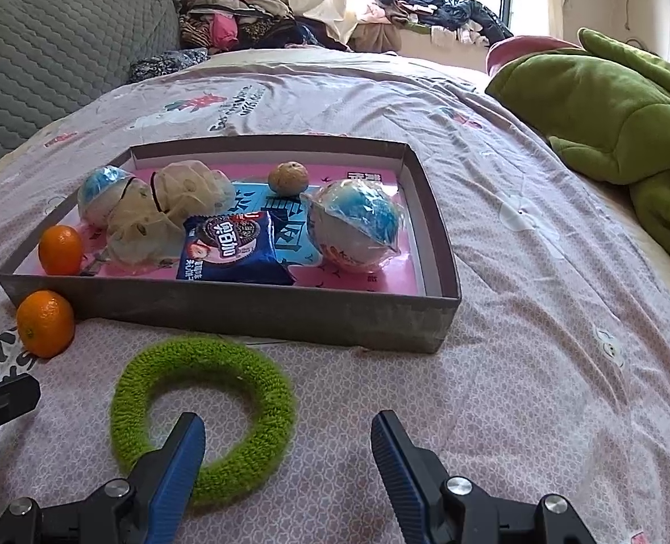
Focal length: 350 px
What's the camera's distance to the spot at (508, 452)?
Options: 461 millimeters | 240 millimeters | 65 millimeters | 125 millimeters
125 millimeters
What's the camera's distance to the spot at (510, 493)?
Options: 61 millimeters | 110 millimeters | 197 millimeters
110 millimeters
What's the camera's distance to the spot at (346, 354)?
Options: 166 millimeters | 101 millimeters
166 millimeters
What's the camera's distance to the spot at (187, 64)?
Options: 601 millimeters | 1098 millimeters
1098 millimeters
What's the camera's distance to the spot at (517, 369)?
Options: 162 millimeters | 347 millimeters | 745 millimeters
162 millimeters
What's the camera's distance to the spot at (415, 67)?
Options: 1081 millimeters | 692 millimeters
1081 millimeters
